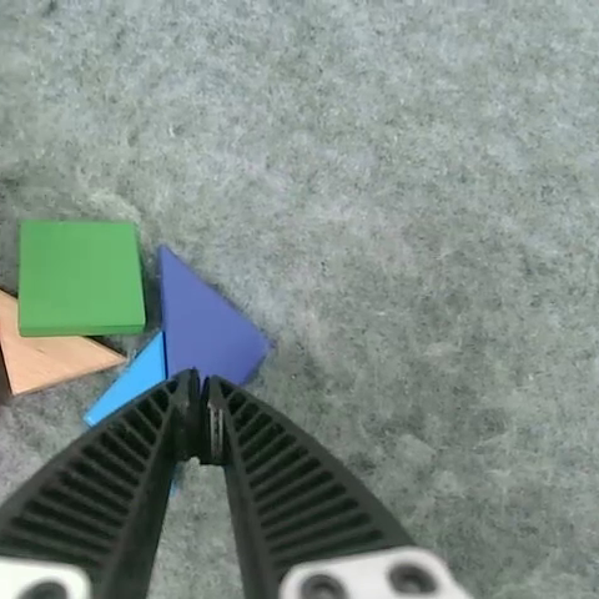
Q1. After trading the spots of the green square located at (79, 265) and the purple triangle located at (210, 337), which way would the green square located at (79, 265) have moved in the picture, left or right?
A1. right

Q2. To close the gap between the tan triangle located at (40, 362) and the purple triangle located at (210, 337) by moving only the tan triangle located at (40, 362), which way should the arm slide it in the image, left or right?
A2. right

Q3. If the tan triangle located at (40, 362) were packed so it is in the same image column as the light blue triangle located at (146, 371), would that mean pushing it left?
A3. no

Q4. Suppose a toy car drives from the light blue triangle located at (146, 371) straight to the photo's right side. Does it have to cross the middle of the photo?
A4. yes

